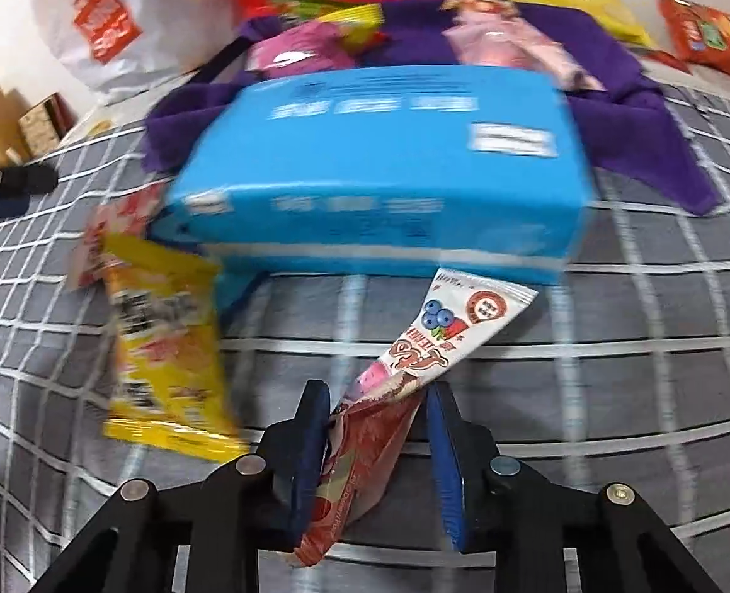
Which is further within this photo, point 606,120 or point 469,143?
point 606,120

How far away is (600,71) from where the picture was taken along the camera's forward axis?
0.201 meters

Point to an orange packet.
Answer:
(717, 38)

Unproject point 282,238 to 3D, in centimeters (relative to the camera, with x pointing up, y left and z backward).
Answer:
(2.3, 3.2, -14.9)

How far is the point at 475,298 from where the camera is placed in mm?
134

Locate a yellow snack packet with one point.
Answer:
(163, 344)

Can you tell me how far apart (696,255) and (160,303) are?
0.237 meters

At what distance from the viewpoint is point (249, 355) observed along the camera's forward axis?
0.155m

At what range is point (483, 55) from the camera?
0.713 feet

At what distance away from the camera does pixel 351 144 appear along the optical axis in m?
0.127

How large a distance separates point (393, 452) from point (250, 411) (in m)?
0.060

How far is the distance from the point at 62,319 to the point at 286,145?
185 mm

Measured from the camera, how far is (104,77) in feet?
1.159

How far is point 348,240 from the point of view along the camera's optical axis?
14.3 cm

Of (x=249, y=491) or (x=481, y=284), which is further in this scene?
(x=481, y=284)

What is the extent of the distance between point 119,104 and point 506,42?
455 millimetres

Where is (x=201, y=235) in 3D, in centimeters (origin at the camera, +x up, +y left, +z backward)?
(2.6, 7.0, -15.6)

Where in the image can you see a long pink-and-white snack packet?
(434, 350)

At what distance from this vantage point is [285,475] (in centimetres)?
7.6

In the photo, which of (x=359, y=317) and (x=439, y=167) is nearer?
(x=439, y=167)
